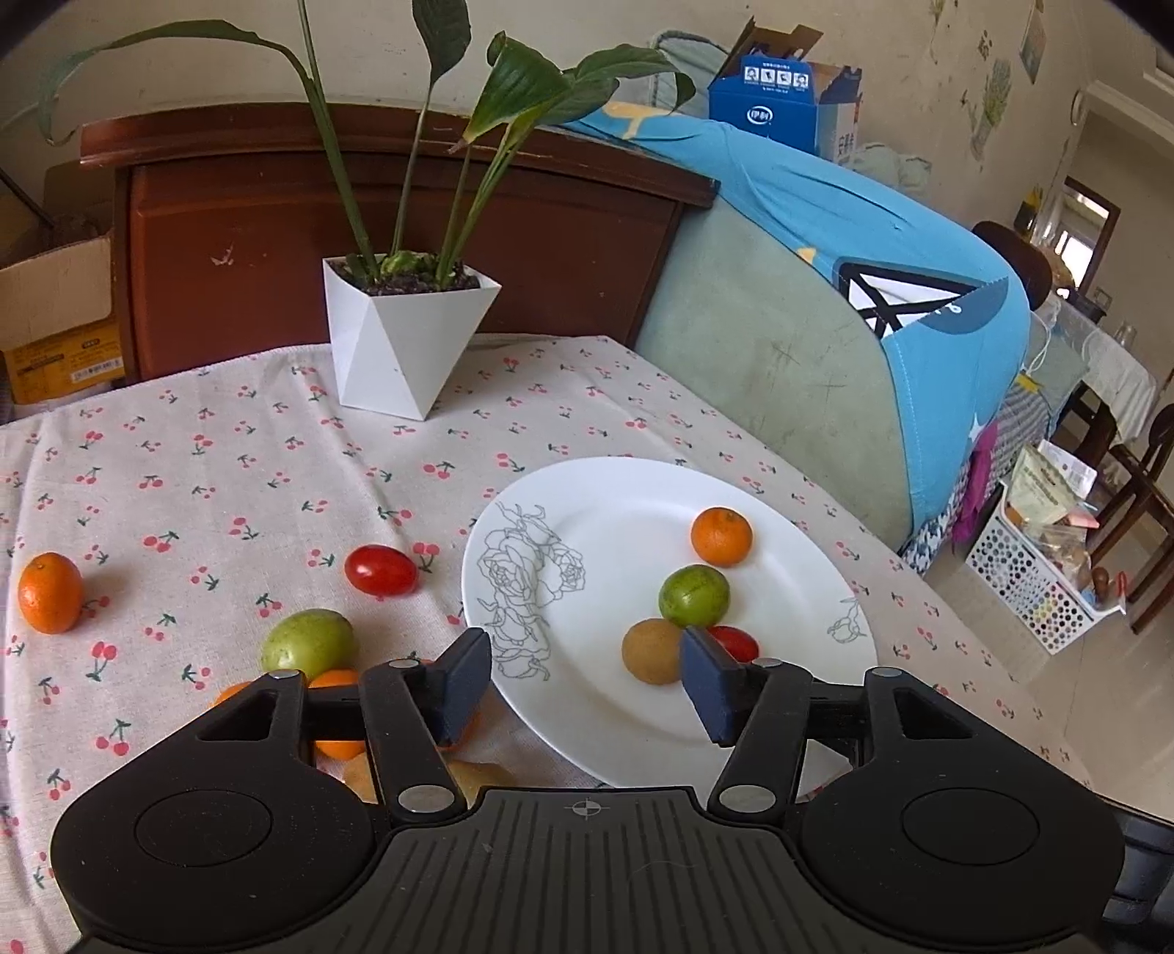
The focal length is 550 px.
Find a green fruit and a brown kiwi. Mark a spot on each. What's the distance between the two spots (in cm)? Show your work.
Green fruit: at (694, 595), depth ≈ 22.4 cm
Brown kiwi: at (651, 650), depth ≈ 20.5 cm
Offset in the image plane ≈ 2.7 cm
Depth offset = 22.4 - 20.5 = 1.9 cm
Distance = √(offset in the image plane² + depth offset²) = √(2.7² + 1.9²) = 3.3 cm
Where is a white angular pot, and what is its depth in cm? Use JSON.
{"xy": [400, 338], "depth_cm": 27.2}
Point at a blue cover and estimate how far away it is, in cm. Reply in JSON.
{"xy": [917, 238], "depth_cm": 31.3}
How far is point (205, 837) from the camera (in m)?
0.044
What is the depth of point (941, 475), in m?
0.352
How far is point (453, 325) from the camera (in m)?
0.292
